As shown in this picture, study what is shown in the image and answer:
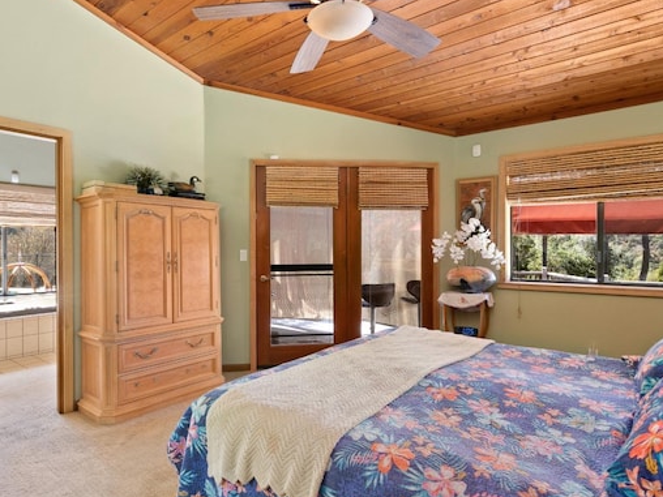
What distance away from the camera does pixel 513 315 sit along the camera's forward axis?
439 centimetres

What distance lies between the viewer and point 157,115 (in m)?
3.48

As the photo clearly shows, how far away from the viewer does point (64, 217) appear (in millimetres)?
2904

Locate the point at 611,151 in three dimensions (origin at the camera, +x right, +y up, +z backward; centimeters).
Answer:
(253, 88, -390)

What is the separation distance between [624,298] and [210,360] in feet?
12.0

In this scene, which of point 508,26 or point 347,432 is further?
point 508,26

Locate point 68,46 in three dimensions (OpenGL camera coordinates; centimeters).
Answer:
(-188, 144, -289)

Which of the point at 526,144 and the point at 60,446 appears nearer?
the point at 60,446

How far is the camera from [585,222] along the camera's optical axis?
414cm

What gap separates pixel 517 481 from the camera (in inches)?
43.2

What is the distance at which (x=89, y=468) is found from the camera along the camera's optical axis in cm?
220

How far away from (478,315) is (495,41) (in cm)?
273

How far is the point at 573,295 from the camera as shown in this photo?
4.08 meters

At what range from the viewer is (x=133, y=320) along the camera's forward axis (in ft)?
9.49

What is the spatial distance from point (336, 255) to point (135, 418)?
227 centimetres

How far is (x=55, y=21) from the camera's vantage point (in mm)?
2819

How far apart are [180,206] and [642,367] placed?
2969 mm

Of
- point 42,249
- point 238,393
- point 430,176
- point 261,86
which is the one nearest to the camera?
point 238,393

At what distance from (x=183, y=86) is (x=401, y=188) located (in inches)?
92.3

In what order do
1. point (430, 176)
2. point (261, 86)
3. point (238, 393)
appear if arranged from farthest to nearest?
point (430, 176), point (261, 86), point (238, 393)

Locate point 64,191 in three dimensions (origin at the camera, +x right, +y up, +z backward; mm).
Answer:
(-1906, 409, -2898)

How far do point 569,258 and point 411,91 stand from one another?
89.5 inches

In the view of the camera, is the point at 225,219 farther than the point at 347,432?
Yes
